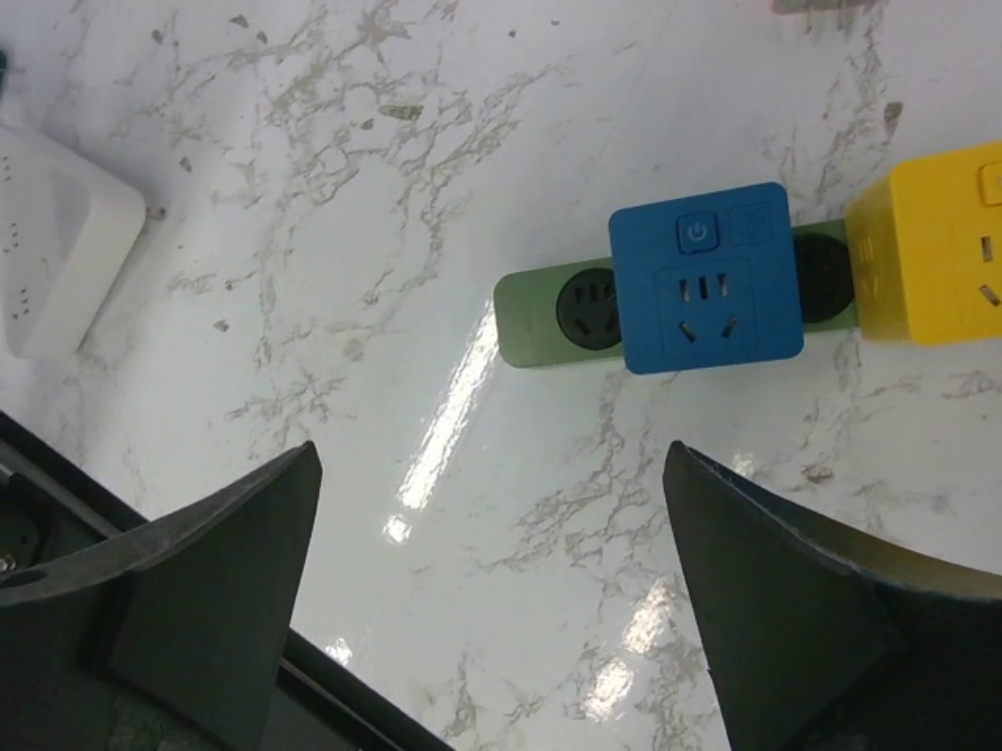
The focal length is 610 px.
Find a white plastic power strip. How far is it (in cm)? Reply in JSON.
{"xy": [71, 218], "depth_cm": 34.6}
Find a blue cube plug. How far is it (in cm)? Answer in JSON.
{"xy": [705, 265], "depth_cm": 20.6}
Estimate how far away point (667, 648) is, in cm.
30.1
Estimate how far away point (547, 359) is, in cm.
28.6
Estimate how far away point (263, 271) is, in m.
0.36
